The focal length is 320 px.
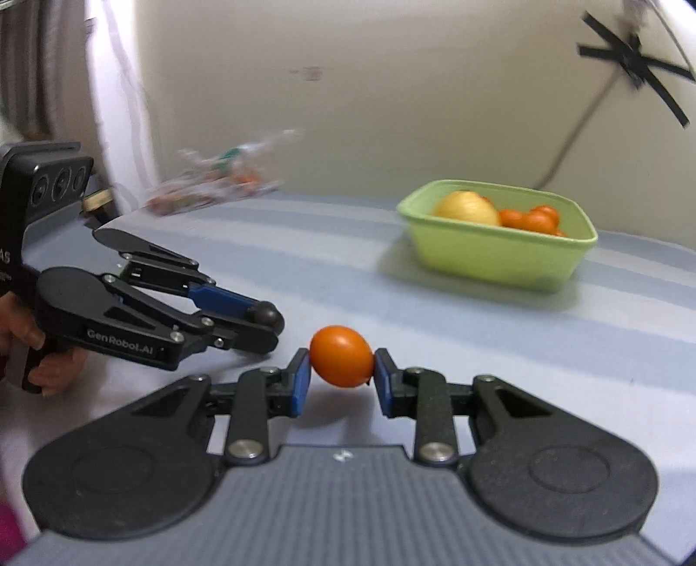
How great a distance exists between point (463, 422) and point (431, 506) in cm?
11.2

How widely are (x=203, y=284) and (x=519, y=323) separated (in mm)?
231

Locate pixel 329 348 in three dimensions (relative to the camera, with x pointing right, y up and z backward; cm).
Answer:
(-0.6, -2.9, -14.0)

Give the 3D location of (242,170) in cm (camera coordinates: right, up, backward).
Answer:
(-19.7, 22.0, -59.1)

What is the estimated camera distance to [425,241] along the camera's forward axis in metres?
0.264

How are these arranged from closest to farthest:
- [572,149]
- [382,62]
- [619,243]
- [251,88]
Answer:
[619,243], [572,149], [382,62], [251,88]

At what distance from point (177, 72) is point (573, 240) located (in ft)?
2.779

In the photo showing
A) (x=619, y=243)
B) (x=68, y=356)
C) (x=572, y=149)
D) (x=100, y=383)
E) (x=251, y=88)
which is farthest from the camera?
(x=251, y=88)

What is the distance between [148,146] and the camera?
75.6cm

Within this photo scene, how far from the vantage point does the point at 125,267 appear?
0.179 metres

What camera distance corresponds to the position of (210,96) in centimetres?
58.9

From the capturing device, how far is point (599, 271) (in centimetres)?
25.6

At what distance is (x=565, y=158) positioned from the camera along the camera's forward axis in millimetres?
354

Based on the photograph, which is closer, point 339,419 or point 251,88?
point 339,419

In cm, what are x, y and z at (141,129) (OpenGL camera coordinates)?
(-57.5, 43.7, -72.1)

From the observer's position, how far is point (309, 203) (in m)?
0.527

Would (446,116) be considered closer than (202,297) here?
No

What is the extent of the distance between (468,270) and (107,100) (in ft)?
3.119

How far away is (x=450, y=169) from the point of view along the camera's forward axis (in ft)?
1.495

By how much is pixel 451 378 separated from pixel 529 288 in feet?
0.409

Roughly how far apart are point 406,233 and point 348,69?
0.987 feet

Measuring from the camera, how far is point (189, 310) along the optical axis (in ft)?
0.889

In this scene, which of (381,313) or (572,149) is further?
(572,149)
